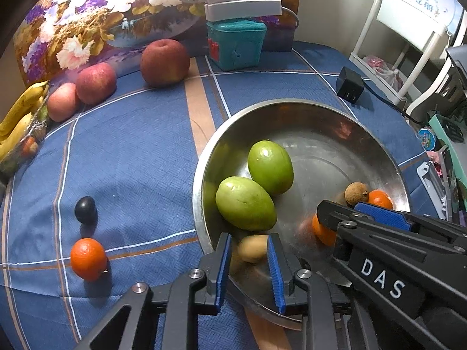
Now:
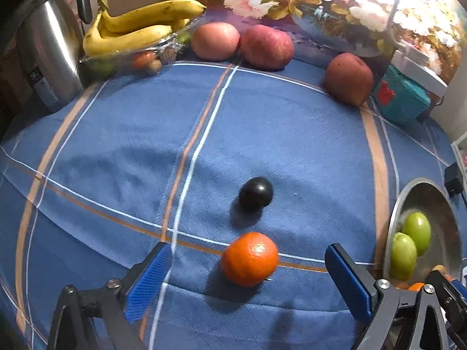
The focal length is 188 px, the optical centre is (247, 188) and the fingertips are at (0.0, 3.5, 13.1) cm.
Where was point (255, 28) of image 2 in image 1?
[79, 76]
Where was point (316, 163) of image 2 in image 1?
[128, 160]
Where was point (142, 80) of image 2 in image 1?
[31, 162]
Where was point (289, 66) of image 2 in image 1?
[120, 85]
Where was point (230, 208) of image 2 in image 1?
[80, 229]
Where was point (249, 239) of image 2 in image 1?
[76, 245]
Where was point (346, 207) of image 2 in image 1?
[160, 183]
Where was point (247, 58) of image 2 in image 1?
[85, 102]
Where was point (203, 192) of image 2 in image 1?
[68, 225]
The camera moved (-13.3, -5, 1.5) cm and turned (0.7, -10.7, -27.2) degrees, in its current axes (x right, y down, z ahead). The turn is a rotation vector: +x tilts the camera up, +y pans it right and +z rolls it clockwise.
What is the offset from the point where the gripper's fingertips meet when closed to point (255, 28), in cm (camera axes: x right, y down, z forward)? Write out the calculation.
Match in image 1: (79, 76)
Lens distortion: too large to triangulate
Depth by eye: about 18.7 cm
Right of the camera: about 1.2 cm
Down from the camera: about -21.9 cm
Offset = (right, down, depth) - fingertips = (1.2, -21.9, 18.7) - (0.0, 3.5, 13.1) = (1.2, -25.4, 5.6) cm
Is that point where the fingertips would close? no
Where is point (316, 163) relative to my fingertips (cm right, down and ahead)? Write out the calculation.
Match in image 1: (128, 160)
Lens distortion: too large to triangulate
Depth by eye: about 17.2 cm
Right of the camera: about 6.7 cm
Down from the camera: about -2.5 cm
Offset = (right, down, depth) - fingertips = (6.7, -2.5, 17.2) - (0.0, 3.5, 13.1) = (6.7, -6.0, 4.1) cm
Is that point where the fingertips would close? no
